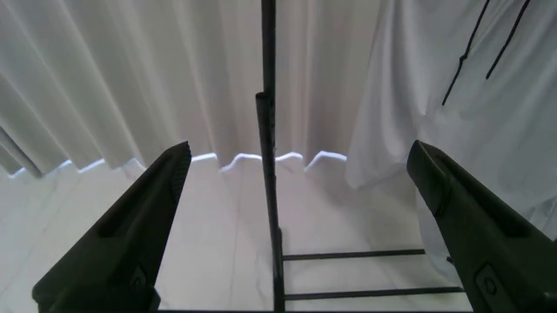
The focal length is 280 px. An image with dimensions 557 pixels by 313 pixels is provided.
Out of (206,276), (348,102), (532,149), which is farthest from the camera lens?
(348,102)

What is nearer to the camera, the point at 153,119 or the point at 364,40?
the point at 364,40

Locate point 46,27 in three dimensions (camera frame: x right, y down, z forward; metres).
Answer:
(-0.808, -0.459, 0.984)

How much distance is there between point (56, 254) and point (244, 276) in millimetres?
766

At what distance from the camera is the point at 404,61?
1.870 feet

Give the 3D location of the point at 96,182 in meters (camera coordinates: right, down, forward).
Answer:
(-0.882, 0.120, 1.374)

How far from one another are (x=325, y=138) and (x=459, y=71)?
0.901 meters

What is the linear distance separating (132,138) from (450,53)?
4.124 ft

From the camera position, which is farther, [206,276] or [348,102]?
[348,102]

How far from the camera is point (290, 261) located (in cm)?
106.0

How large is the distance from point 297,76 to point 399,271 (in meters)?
0.832

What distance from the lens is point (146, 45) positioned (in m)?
1.037

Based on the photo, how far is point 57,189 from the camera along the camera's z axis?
1344mm

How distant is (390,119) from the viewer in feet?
2.185

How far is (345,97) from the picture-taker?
4.027 ft

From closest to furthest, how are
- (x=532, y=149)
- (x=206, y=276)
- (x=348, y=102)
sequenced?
(x=532, y=149) → (x=206, y=276) → (x=348, y=102)

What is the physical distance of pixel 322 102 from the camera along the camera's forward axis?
1239 millimetres

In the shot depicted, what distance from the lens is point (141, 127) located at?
50.49 inches

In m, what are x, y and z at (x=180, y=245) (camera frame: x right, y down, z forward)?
(-0.384, 0.353, 1.130)

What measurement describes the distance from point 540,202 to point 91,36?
52.60 inches

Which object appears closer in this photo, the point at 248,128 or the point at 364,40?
the point at 364,40

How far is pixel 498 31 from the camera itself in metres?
0.432

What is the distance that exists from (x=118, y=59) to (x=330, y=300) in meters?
1.167
